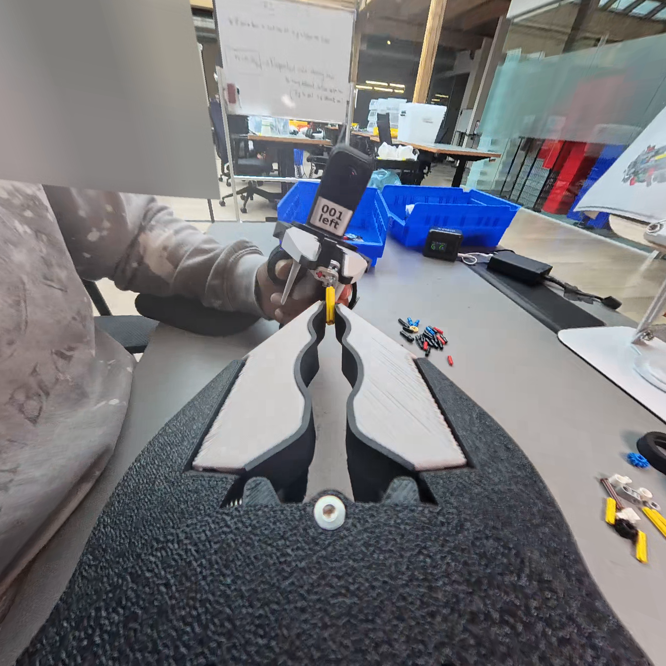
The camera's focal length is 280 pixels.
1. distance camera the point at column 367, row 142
4.309 m
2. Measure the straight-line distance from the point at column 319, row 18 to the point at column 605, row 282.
2.901 m
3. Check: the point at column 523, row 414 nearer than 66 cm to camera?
Yes
